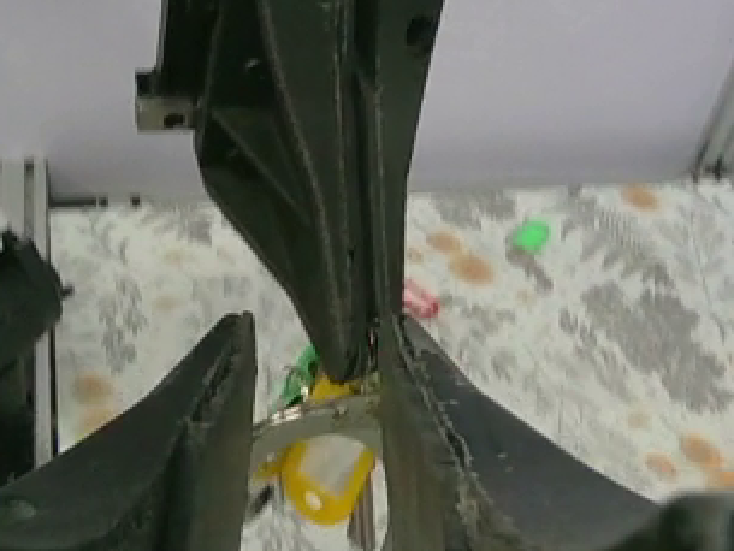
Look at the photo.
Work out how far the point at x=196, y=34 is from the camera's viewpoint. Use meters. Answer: 0.246 meters.
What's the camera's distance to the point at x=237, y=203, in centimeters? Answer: 25.2 centimeters.
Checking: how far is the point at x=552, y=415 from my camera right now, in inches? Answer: 28.6 inches.
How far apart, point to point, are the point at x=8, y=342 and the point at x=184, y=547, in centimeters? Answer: 50.5 centimeters.
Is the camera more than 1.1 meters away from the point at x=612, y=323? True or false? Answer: False.
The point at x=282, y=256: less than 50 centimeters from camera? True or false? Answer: True.
